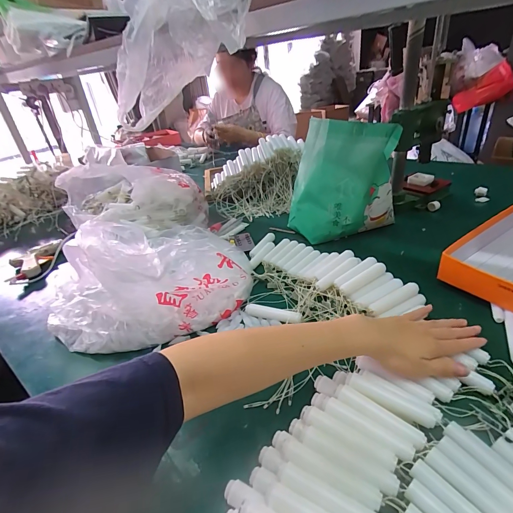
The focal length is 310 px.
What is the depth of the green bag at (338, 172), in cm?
65.6
